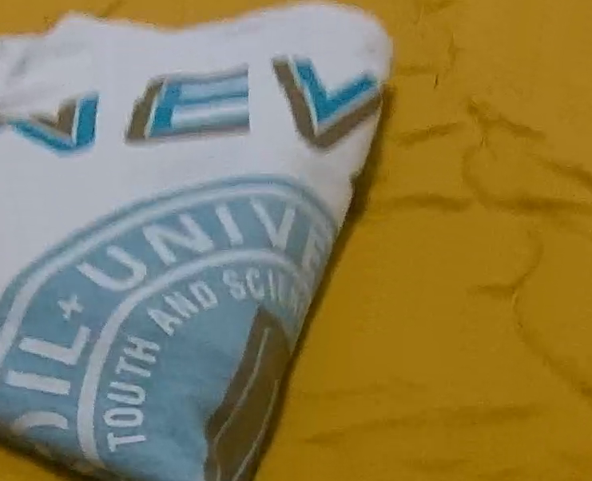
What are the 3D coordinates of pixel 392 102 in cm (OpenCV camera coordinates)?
(5.7, -8.1, 33.8)

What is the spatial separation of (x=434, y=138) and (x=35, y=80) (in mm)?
212

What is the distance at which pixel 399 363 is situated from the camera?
186 millimetres

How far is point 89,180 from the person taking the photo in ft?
0.693

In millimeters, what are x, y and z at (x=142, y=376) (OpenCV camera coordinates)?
(-39, 35, 146)

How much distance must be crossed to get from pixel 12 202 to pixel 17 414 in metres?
0.092

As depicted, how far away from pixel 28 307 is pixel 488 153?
0.757 ft

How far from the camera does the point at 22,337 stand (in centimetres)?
15.9

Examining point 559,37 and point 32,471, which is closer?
point 32,471

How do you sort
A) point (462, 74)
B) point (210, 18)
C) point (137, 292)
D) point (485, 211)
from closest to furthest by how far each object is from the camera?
point (137, 292), point (485, 211), point (462, 74), point (210, 18)

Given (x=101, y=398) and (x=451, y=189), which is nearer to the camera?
(x=101, y=398)

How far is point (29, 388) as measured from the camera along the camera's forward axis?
0.487 ft

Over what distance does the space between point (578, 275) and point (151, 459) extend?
0.182 meters

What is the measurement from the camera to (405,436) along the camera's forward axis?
16.4 centimetres

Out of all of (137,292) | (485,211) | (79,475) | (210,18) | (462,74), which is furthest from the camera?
(210,18)

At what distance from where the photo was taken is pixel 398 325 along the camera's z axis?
0.653ft

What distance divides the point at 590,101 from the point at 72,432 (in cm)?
37.1

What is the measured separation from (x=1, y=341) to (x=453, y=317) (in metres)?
0.149

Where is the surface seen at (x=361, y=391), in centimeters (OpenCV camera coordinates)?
(2.0, 4.5, 17.6)

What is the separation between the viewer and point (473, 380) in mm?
181

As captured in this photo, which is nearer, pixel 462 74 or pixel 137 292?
pixel 137 292

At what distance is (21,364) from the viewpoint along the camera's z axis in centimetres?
15.2

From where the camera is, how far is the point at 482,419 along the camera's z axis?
16.9 centimetres
